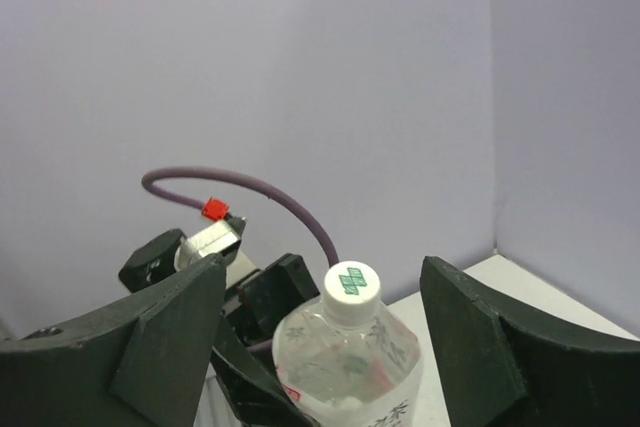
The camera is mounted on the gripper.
1. Would the gripper, opening to 0.7 inches, be too small for the white cap at (352,289)? Write 1 for yes and 0 for no.
1
2. Hey, how would you shift the bottle at (347,351) so it ends up where the white cap at (352,289) is? Use the camera's left/right, up/down and forward/back. Measure in inches.
0.1 inches to the right, 1.4 inches up, 0.4 inches back
